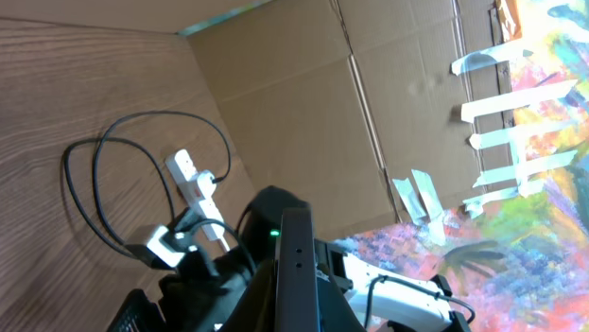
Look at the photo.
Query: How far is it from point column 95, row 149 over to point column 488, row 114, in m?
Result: Around 1.022 metres, point to point.
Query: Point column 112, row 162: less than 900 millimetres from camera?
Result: Yes
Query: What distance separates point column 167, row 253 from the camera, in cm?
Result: 27.6 centimetres, roughly.
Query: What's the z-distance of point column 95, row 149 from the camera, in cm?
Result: I'd say 45.1 centimetres.
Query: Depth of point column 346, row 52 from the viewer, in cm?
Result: Roughly 89.5 centimetres.
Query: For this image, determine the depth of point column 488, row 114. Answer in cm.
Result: It's roughly 93.4 centimetres from the lens.
